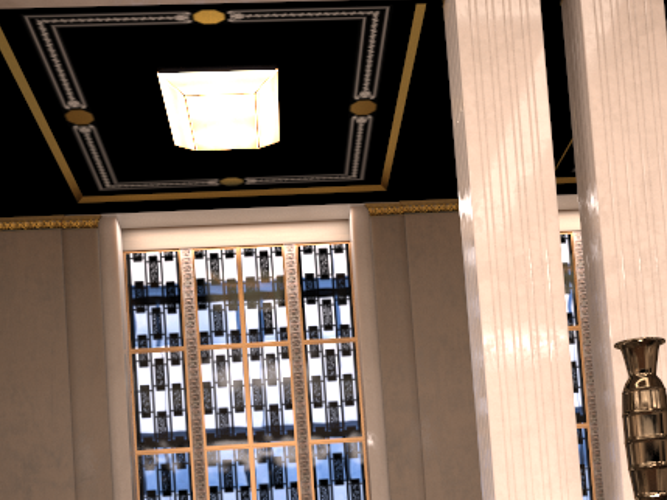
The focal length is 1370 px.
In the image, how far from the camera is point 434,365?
1761cm

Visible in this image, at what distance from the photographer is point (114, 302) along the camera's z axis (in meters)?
17.8

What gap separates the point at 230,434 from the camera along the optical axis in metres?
17.9

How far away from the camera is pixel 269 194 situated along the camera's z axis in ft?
58.8

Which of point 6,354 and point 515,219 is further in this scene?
point 6,354

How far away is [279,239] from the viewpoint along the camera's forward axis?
18.6 metres

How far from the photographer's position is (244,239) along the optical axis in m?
18.6

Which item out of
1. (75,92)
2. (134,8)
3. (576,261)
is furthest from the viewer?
(576,261)

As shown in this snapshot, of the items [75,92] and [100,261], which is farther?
[100,261]

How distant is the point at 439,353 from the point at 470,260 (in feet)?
21.0

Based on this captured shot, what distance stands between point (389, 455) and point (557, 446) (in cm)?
682

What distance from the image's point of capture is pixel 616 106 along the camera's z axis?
11422 mm

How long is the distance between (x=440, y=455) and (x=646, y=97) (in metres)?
7.10

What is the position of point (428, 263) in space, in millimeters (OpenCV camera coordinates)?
(1230, 172, 17973)

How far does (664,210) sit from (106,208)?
8669 mm

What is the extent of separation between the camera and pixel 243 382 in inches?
714

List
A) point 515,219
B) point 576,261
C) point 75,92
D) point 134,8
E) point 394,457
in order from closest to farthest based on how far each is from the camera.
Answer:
1. point 515,219
2. point 134,8
3. point 75,92
4. point 394,457
5. point 576,261

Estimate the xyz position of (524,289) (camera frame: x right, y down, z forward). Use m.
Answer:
(1.52, 0.31, 10.98)

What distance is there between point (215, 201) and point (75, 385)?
292 cm

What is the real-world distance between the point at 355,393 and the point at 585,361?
10.3 ft

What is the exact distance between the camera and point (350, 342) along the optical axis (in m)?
18.3

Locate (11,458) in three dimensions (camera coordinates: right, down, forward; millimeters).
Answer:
(-3985, 2586, 17135)
